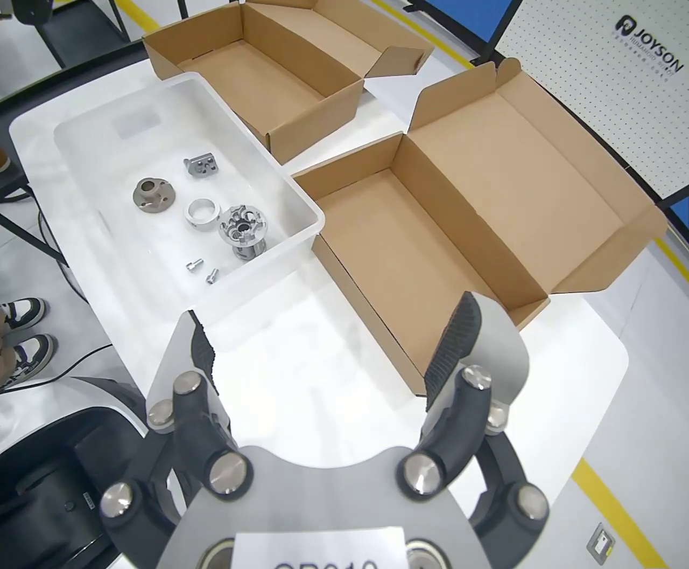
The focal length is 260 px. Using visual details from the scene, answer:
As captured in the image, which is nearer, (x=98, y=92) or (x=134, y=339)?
(x=134, y=339)

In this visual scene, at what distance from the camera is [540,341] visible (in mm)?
371

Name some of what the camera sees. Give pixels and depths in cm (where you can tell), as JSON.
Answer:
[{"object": "white ring", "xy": [202, 210]}, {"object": "slotted cylinder", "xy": [244, 230], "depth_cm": 31.2}, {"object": "clear plastic tray", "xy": [82, 127]}, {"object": "flanged hub", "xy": [154, 197], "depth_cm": 34.8}, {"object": "small bracket", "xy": [202, 164], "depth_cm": 37.7}]

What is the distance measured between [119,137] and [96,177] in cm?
7.1

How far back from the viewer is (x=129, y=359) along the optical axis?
0.291 metres

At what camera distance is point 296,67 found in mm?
489

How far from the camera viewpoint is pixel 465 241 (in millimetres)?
392

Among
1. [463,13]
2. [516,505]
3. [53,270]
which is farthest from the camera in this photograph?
[463,13]

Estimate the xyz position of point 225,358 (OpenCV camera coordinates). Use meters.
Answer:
(-0.135, 0.091, 0.309)

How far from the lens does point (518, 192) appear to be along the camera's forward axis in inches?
14.45

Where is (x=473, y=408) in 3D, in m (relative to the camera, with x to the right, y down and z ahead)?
(0.036, 0.033, 0.067)

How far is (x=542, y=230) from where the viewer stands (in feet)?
1.142

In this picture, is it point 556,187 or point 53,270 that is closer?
point 556,187

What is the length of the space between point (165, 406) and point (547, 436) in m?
0.441

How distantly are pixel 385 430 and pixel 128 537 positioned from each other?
11.67 inches

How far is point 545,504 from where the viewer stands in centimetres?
6.1

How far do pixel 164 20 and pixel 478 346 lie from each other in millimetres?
2008

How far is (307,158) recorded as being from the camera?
1.413ft
